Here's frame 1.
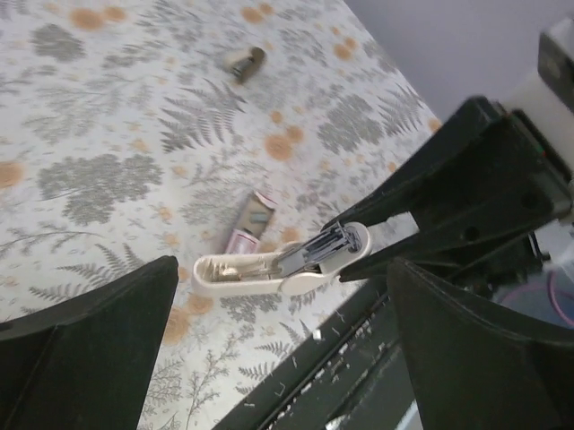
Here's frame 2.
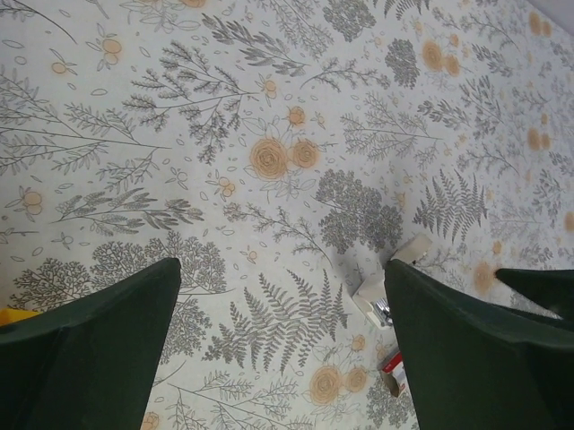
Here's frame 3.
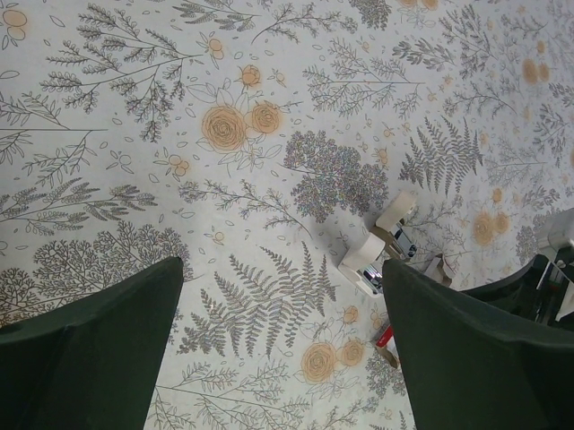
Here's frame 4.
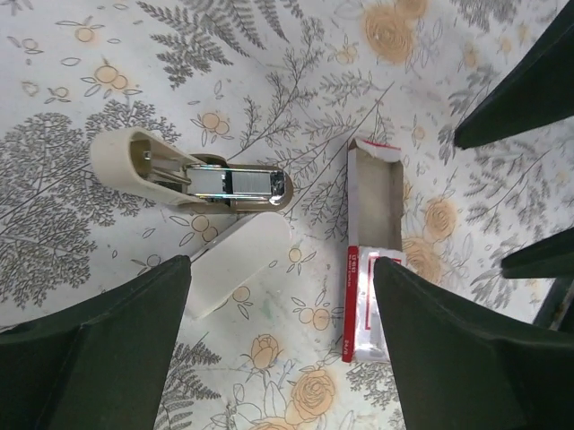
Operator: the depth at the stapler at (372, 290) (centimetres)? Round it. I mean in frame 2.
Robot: 35
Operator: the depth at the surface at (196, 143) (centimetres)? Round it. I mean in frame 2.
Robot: 30
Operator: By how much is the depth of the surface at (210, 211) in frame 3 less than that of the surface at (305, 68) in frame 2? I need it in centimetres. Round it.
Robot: 6
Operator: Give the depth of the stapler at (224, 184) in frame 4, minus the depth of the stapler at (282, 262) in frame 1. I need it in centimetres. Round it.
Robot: -4
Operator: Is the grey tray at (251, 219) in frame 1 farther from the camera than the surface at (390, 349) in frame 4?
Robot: Yes.
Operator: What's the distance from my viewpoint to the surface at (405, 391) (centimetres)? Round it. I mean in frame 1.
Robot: 46
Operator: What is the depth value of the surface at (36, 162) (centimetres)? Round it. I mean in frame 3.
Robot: 24
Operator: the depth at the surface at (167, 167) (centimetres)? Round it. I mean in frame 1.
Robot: 44
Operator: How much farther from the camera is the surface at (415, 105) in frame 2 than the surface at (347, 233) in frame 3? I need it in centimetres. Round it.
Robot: 8
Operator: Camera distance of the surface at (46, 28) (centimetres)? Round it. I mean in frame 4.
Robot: 18
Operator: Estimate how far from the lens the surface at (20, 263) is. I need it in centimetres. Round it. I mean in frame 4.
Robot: 16
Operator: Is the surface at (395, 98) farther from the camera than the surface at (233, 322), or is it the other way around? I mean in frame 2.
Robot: surface at (395, 98)
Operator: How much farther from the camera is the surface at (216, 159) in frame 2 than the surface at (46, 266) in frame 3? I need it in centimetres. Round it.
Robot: 7
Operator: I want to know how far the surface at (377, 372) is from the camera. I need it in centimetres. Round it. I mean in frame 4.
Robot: 22
